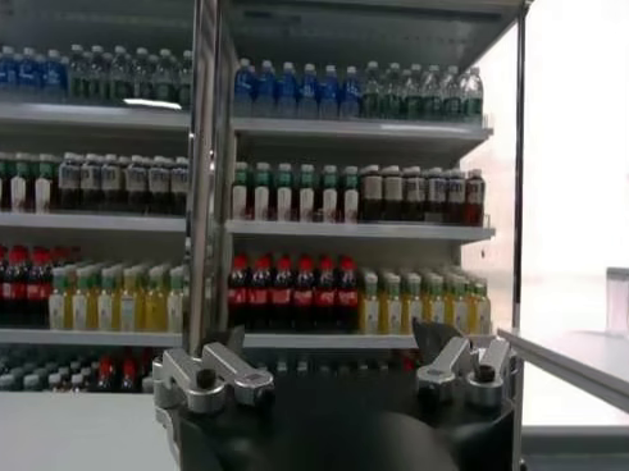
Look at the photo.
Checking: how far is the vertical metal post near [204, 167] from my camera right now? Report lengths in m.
about 1.21 m
